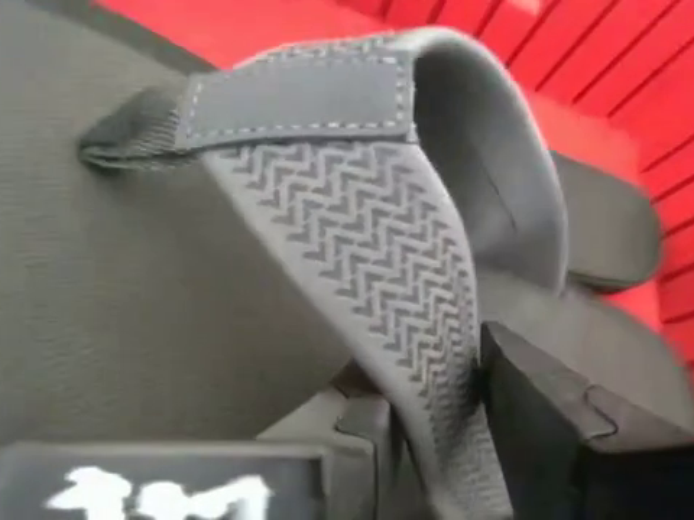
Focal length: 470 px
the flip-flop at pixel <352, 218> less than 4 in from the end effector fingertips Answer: yes
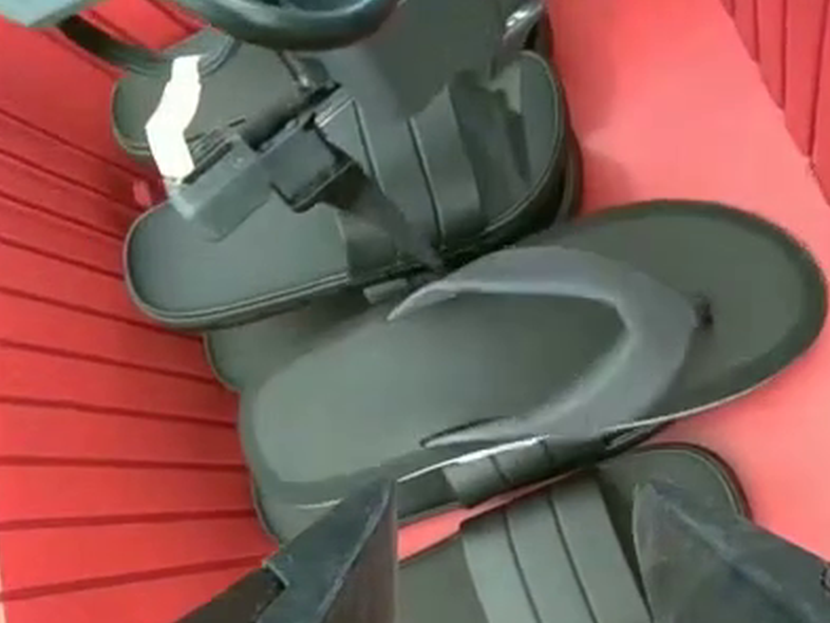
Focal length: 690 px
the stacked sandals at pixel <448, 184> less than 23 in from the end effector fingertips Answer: yes
